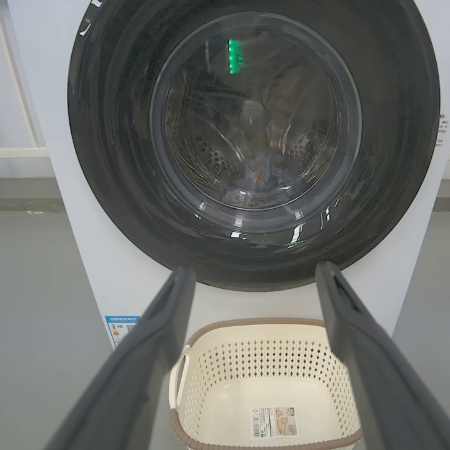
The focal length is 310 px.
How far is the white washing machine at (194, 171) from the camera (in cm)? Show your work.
True span ≈ 55.7 cm
Edges: (55, 171), (442, 171)
Apparent span = 442 - 55 = 387 px
Depth = focal length * true span / apparent span = 310 * 55.7 / 387 = 44.6 cm
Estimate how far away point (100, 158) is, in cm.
38.6
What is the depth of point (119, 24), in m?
0.324
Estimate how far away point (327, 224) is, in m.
0.464
